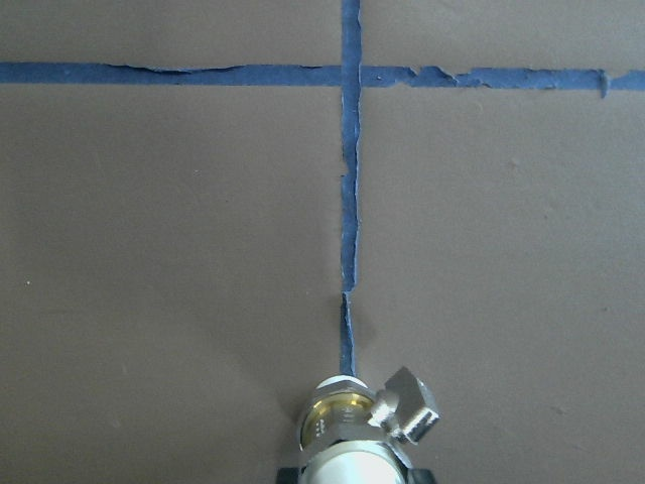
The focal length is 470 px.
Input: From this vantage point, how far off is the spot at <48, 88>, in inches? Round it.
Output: 9 in
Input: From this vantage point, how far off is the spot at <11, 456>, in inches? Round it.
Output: 9 in
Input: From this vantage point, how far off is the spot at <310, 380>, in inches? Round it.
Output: 9 in
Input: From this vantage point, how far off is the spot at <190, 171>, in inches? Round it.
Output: 9 in
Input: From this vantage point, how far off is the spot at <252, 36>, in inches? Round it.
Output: 9 in
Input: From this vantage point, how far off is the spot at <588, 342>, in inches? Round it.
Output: 9 in
